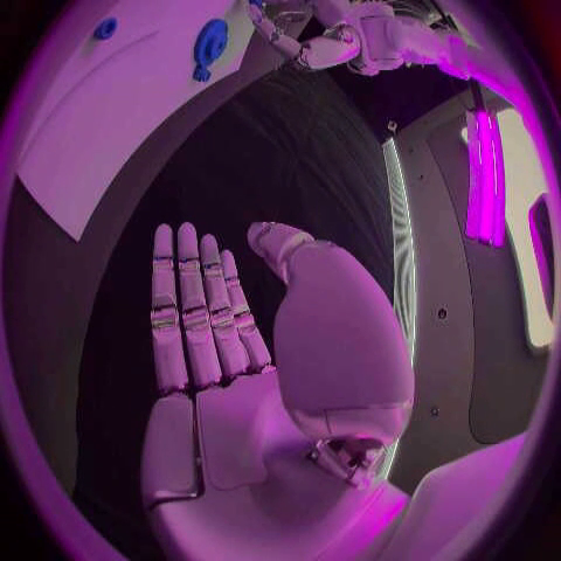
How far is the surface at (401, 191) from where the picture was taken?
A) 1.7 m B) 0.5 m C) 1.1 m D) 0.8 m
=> A
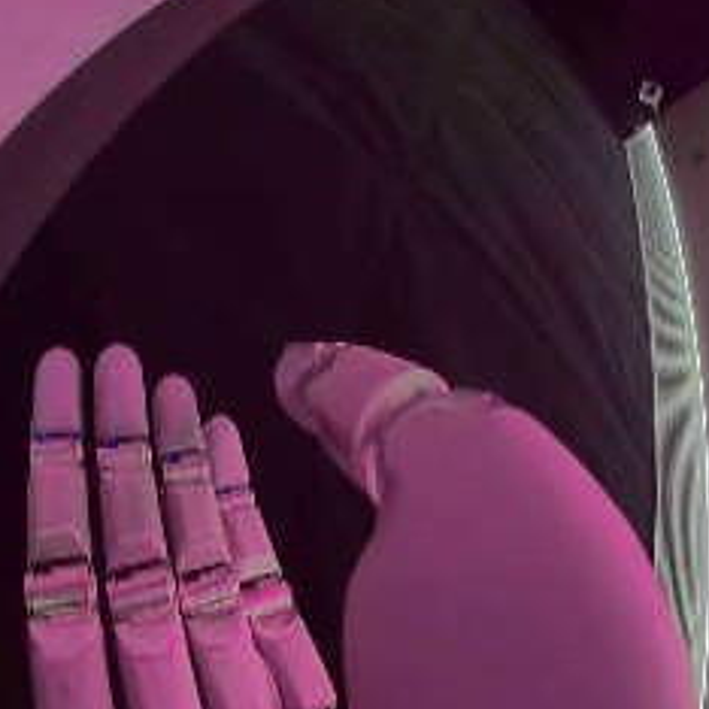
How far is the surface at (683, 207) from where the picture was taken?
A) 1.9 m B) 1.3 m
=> A
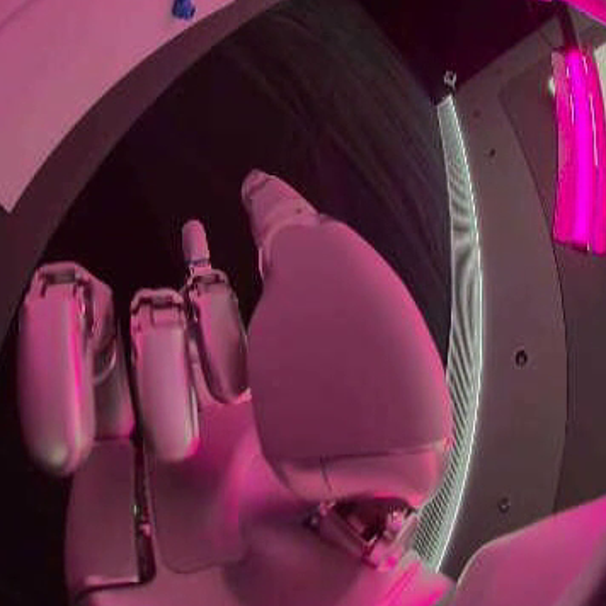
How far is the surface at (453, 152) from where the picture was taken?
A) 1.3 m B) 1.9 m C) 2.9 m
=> B
